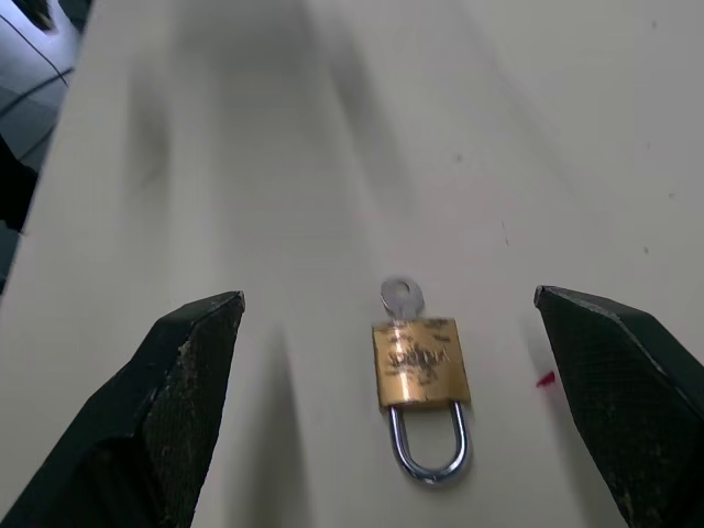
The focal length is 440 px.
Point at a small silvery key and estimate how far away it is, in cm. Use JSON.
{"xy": [402, 297], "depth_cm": 13.9}
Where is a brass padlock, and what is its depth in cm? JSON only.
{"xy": [419, 362], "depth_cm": 12.0}
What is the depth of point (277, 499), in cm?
11.2
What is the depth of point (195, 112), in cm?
19.3
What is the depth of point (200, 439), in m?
0.075
